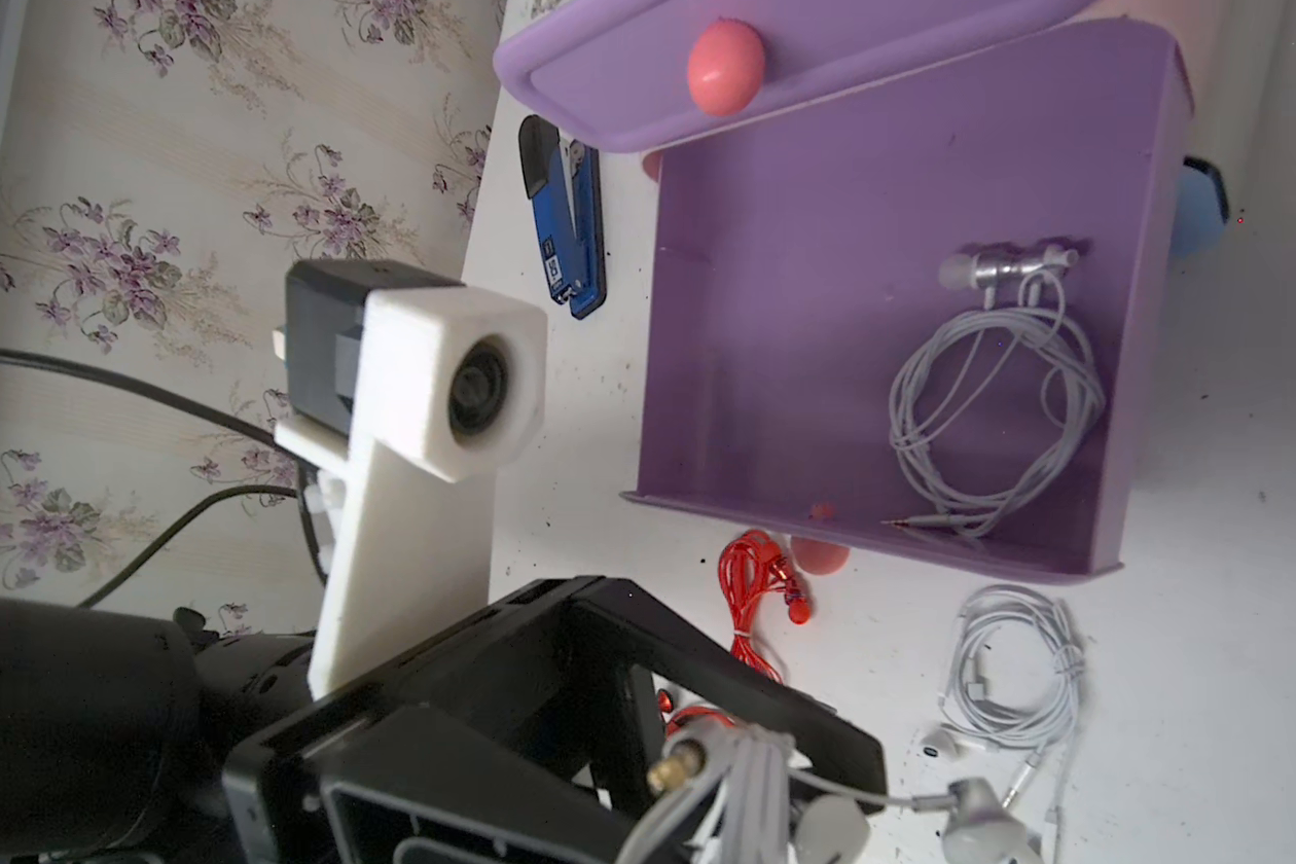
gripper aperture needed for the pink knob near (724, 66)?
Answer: Probably around 2.3 cm.
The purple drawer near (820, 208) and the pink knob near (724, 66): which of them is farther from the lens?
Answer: The purple drawer, by depth.
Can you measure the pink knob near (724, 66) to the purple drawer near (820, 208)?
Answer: That's roughly 12.1 cm.
